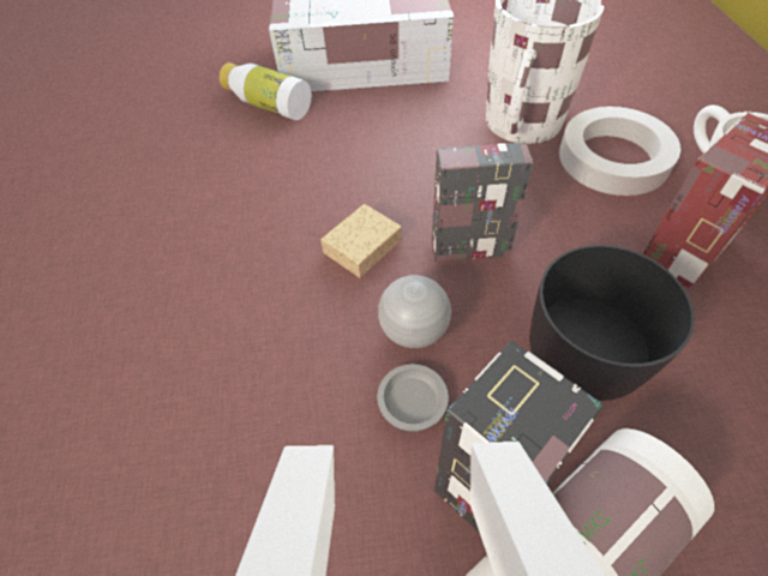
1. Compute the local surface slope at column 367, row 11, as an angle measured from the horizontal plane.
Roughly 0°.
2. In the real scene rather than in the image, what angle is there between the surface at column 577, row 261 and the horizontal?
Roughly 88°.
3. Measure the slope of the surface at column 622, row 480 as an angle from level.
Roughly 22°.
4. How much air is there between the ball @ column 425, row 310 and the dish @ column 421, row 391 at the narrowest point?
Roughly 12 millimetres.
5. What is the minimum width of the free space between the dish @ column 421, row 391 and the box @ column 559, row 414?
Roughly 28 millimetres.
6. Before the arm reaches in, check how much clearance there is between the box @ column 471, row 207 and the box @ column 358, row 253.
Roughly 28 millimetres.
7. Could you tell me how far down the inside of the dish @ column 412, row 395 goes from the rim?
Roughly 8 millimetres.
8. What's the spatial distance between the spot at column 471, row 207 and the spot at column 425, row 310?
Roughly 98 millimetres.
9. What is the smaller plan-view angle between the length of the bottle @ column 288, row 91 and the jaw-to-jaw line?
Roughly 32°.
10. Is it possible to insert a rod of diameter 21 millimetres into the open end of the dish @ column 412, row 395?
Yes.
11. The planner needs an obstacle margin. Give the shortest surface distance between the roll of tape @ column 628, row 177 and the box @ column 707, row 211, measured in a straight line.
Roughly 39 millimetres.
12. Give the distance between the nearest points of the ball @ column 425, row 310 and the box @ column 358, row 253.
Roughly 45 millimetres.
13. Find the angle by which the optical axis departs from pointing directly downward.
Roughly 36°.
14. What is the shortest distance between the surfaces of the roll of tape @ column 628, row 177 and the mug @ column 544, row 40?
Roughly 9 millimetres.
